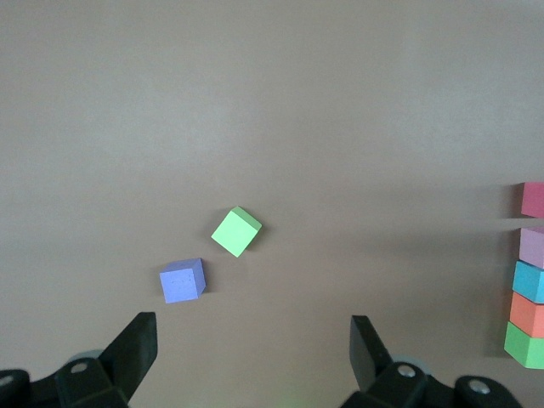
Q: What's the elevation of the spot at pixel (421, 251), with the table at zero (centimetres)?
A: The spot at pixel (421, 251) is 0.0 cm above the table.
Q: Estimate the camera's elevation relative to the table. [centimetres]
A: The lens's height over the table is 61.6 cm.
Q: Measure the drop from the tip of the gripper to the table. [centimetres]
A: To bring its tips level with the table, the hand must descend 46.5 cm.
